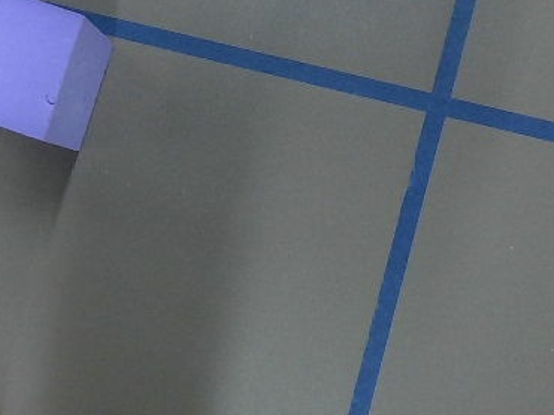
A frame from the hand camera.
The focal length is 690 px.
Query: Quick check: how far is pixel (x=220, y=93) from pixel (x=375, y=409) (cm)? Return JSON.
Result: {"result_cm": 18.5}
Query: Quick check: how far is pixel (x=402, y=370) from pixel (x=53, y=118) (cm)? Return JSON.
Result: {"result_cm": 21.7}
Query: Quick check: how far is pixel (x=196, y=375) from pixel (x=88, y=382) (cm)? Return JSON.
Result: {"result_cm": 5.8}
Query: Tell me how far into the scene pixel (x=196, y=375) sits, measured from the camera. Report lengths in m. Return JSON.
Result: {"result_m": 0.363}
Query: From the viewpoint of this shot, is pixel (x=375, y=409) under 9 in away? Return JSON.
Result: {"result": false}
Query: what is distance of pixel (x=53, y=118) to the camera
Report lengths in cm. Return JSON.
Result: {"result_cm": 30.6}
